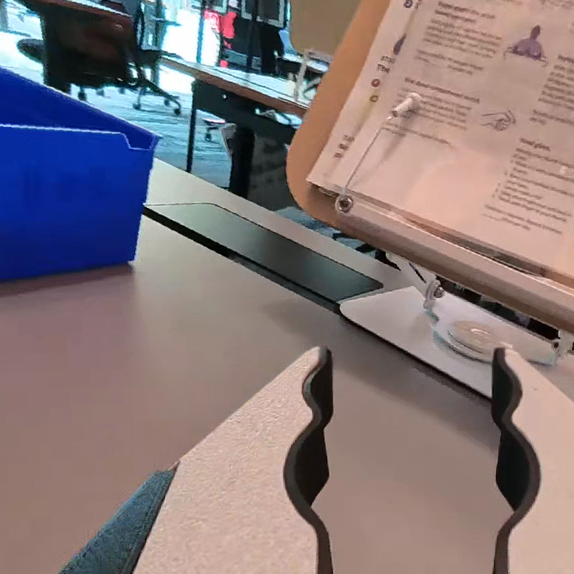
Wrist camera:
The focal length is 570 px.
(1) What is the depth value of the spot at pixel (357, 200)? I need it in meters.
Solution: 0.407 m from the camera.
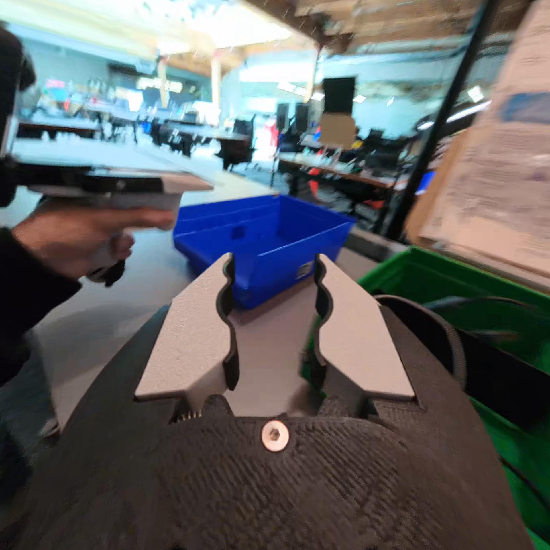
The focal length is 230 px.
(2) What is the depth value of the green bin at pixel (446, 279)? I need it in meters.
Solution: 0.367 m from the camera.
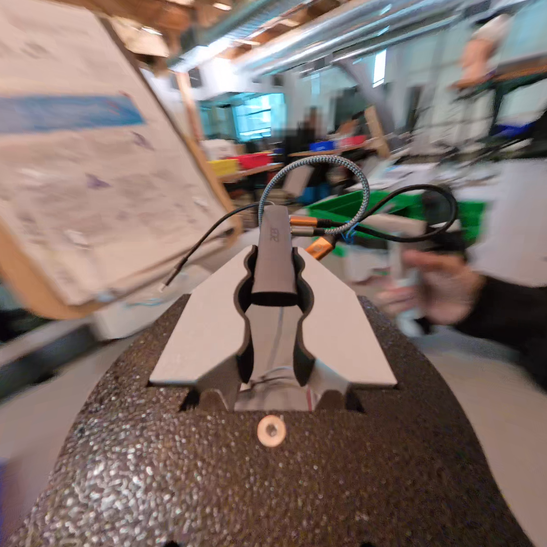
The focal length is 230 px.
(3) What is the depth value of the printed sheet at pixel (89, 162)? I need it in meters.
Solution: 0.333 m from the camera.
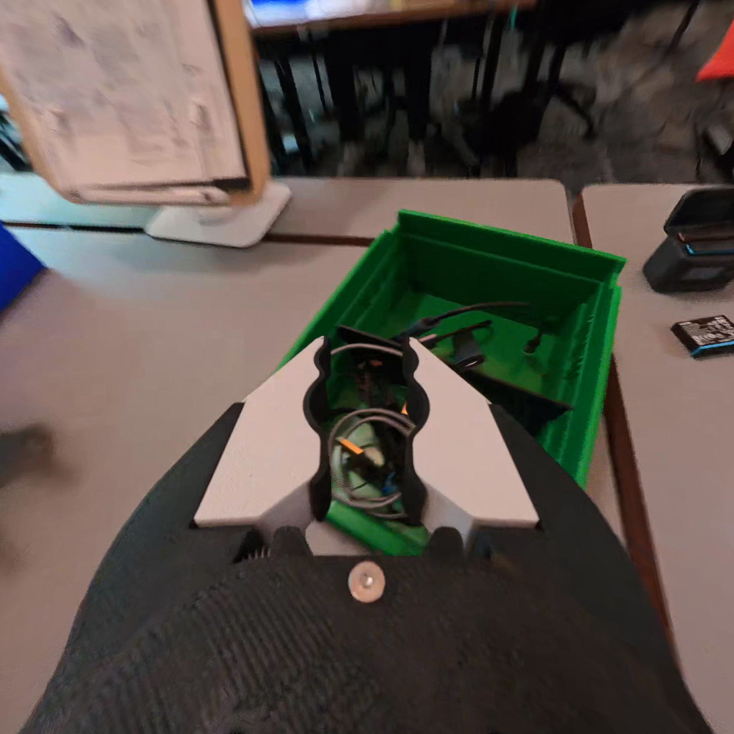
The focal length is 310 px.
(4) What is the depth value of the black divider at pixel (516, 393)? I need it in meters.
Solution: 0.241 m from the camera.
